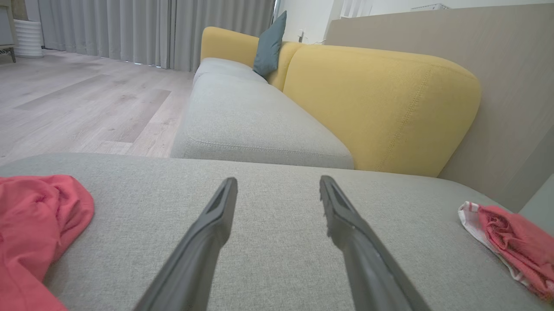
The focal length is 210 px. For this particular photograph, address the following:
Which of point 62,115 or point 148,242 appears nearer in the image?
point 148,242

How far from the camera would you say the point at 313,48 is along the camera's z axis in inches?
48.59

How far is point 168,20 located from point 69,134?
2.66 m

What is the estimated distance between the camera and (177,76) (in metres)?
2.80

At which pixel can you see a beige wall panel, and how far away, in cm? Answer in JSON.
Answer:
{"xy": [510, 87], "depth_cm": 60.3}

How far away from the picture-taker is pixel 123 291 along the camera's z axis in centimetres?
16.6

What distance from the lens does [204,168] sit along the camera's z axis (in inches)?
14.34

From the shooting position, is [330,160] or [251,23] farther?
[251,23]

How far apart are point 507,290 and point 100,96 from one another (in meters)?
2.18

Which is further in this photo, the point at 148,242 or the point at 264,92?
the point at 264,92

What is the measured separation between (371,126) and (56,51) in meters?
3.93

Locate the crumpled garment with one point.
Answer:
(34,225)

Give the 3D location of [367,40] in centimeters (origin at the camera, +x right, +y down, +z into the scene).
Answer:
(53.2, -74.0, 123.1)

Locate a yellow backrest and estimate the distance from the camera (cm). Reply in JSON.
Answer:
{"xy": [381, 108], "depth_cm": 67.1}

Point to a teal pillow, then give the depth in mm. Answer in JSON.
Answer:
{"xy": [268, 46], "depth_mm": 1702}

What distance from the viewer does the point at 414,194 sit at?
1.428ft

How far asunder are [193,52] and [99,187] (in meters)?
3.52

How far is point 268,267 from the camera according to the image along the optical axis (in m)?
0.21

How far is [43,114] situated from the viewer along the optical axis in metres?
1.12

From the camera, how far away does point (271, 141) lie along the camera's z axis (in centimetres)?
60.4

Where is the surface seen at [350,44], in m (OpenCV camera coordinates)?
(0.484, -0.806, 1.389)
